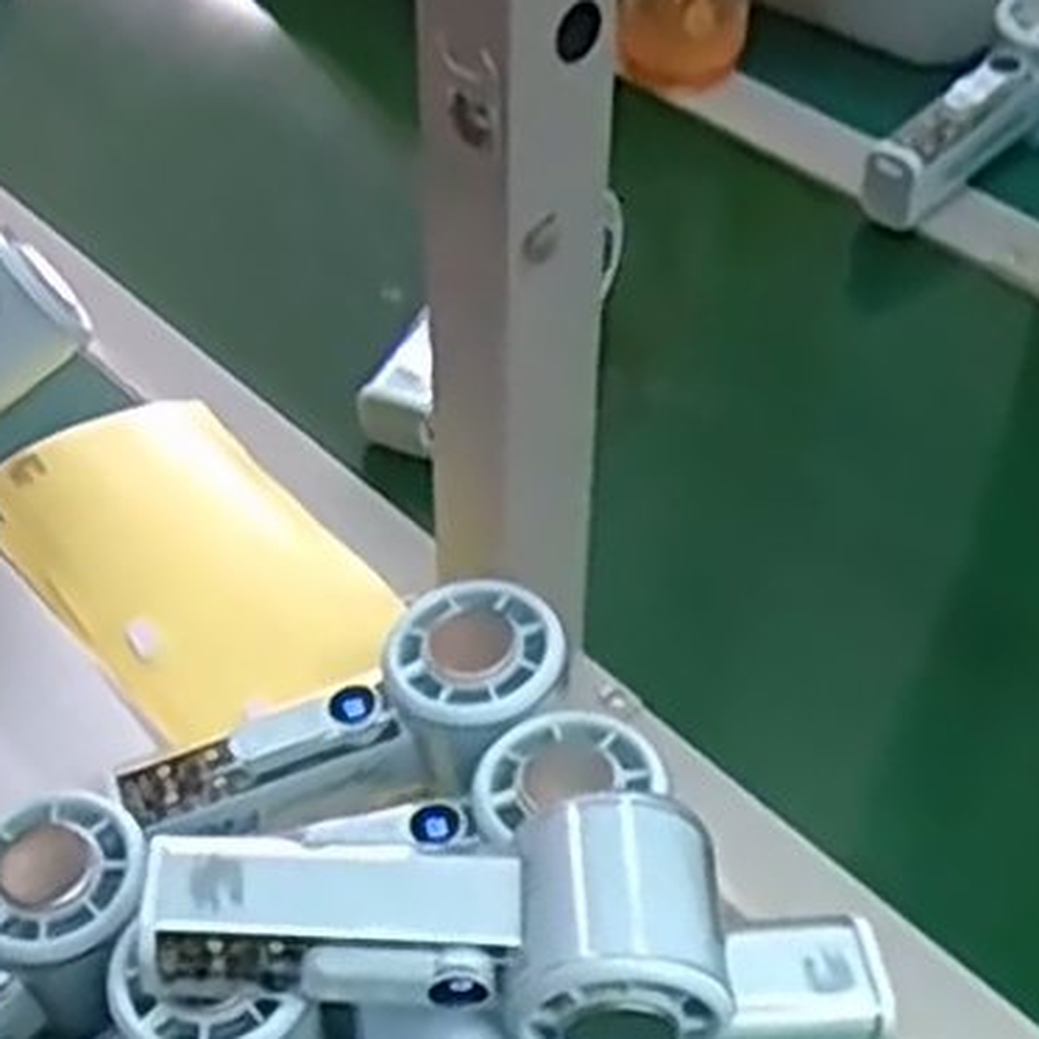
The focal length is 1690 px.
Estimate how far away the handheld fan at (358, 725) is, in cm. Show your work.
Edge pixels: (148, 833), (541, 603)
True span ~ 14.3 cm
Span in the image = sqrt((541 - 148)**2 + (833 - 603)**2) = 455 px
Distance = focal length * true span / span in the image = 1690 * 14.3 / 455 = 53.1 cm
